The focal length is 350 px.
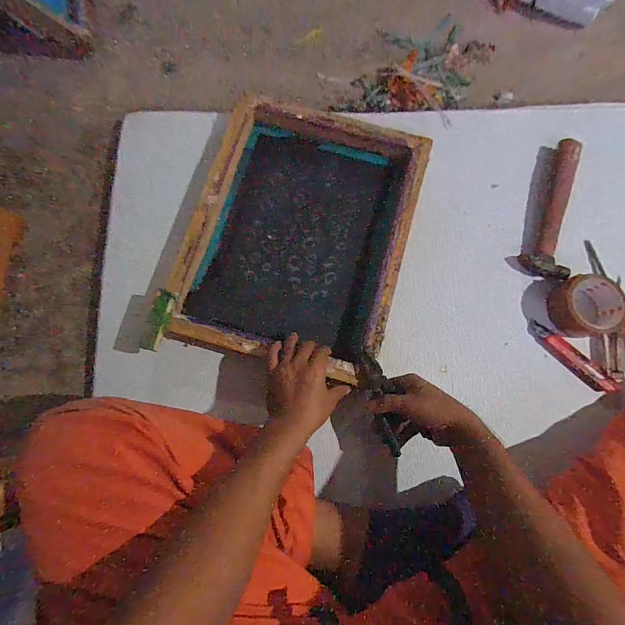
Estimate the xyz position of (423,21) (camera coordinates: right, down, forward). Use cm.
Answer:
(23.2, -61.1, 72.7)

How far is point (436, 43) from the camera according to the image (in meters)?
0.717

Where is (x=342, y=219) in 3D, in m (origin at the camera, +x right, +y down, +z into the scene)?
(0.052, -0.161, 0.605)

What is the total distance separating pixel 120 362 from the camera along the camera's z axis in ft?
1.943

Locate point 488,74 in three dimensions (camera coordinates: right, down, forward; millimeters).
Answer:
(355, -480, 700)

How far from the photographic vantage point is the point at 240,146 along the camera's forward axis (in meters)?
0.608

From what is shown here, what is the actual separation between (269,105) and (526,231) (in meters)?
0.515

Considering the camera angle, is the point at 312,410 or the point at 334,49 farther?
the point at 334,49

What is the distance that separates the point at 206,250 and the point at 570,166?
650mm

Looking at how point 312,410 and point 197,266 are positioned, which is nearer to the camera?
point 312,410

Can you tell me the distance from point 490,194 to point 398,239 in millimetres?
202

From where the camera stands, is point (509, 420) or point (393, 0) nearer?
point (509, 420)

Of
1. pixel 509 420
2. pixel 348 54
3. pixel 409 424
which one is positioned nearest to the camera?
pixel 409 424

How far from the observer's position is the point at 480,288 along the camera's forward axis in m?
0.605

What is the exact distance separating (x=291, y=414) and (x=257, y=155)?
448 millimetres

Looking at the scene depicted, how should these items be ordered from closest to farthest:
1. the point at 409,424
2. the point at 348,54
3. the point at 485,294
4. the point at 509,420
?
the point at 409,424 → the point at 509,420 → the point at 485,294 → the point at 348,54

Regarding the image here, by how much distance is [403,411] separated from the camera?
498mm

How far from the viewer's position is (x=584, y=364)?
0.557m

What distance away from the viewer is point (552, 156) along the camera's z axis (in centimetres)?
62.6

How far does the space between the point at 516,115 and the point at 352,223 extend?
389 mm

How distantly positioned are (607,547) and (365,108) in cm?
77.3

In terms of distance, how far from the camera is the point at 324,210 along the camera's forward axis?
61.3 centimetres

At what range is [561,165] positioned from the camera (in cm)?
61.6
